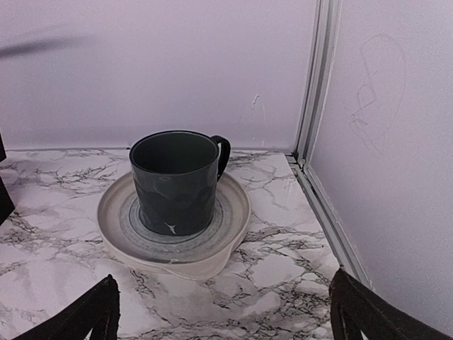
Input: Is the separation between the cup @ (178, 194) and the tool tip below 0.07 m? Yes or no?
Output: no
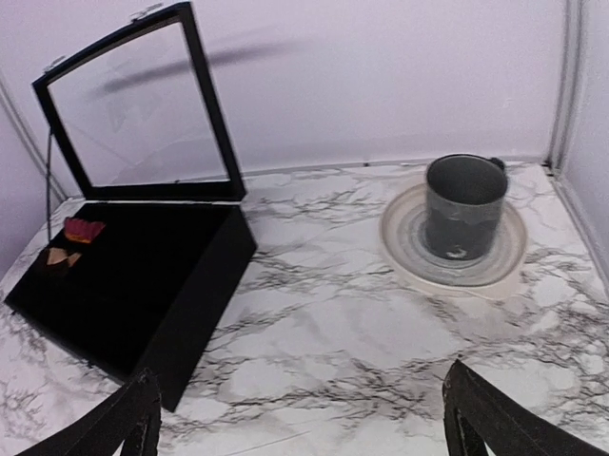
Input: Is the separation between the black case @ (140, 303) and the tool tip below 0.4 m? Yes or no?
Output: yes
